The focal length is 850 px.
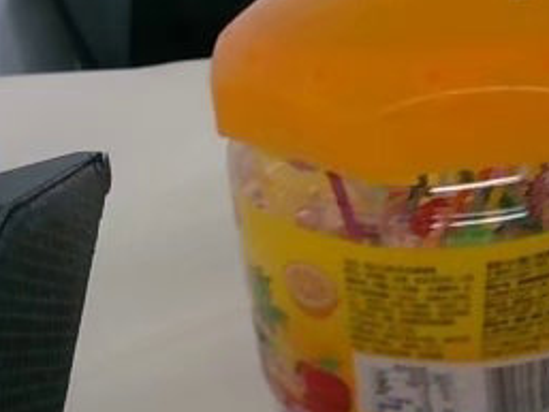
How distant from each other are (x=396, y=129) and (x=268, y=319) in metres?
0.080

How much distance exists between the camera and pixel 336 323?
0.216m

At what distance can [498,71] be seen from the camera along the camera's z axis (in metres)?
0.181

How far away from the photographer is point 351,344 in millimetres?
217

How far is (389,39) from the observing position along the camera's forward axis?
191 mm

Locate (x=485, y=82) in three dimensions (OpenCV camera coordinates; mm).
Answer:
(46, -27, 180)

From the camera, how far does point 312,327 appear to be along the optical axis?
22.2 centimetres

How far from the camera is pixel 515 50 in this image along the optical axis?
0.597 feet

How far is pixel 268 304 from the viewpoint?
0.778 ft

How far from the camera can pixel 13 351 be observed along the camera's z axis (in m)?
0.074

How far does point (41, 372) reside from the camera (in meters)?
0.081

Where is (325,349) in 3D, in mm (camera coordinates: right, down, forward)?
(14, 37, 223)

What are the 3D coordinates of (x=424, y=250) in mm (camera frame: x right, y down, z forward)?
(35, 10, 195)

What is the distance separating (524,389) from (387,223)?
5.8 cm
